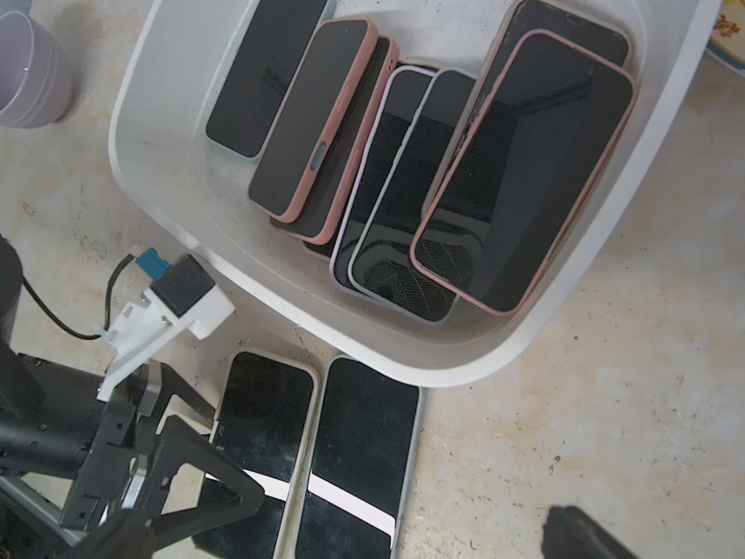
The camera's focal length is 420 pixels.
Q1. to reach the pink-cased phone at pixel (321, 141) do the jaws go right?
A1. No

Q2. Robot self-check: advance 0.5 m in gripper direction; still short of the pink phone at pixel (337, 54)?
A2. No

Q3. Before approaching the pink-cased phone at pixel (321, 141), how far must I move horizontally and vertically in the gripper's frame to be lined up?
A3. Left: 2.3 cm; up: 3.1 cm

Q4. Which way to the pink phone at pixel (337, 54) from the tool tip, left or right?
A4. Left

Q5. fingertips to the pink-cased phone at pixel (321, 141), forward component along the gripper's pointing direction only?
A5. 25.5 cm

